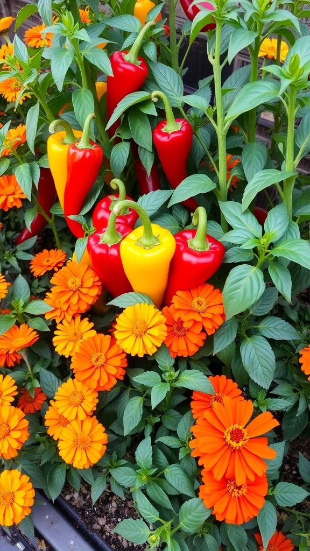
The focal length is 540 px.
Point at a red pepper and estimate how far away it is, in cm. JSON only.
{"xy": [80, 176], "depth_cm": 62.2}
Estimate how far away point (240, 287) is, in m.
0.508
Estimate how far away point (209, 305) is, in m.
0.566
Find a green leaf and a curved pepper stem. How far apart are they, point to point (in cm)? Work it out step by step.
Green leaf: at (258, 360), depth: about 55.7 cm
Curved pepper stem: at (145, 220), depth: about 54.2 cm
Difference across the image: about 18.5 cm
Depth difference = 55.7 - 54.2 = 1.5 cm
Straight-line distance = sqrt(difference across the image^2 + depth difference^2) = sqrt(18.5^2 + 1.5^2) = 18.6 cm
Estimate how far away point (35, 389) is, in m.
0.650
